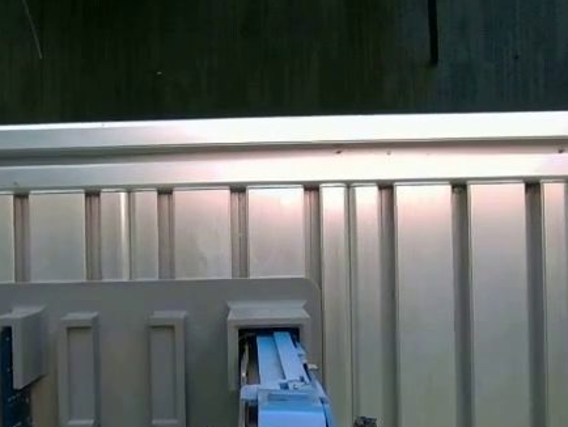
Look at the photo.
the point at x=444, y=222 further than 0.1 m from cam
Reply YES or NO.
YES
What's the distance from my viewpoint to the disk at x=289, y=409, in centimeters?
About 12.4 cm
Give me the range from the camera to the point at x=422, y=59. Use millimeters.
About 1128 mm
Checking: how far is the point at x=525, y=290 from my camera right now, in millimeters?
About 285 mm
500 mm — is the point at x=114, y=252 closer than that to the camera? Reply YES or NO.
YES
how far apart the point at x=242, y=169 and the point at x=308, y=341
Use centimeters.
About 9.8 cm
